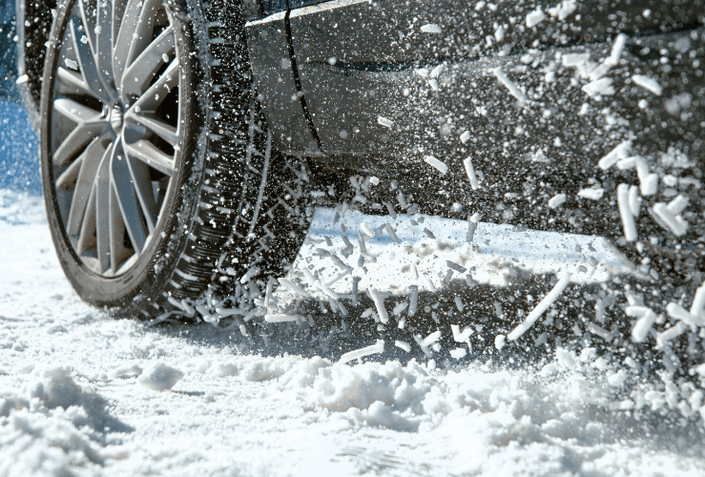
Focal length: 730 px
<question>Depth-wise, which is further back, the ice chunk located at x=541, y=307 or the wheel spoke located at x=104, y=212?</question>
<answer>the wheel spoke</answer>
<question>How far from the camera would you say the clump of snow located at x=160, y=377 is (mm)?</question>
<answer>967 mm</answer>
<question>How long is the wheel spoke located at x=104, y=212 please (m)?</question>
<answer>0.225 m</answer>
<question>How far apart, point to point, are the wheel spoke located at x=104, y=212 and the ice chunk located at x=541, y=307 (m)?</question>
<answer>0.774 m</answer>
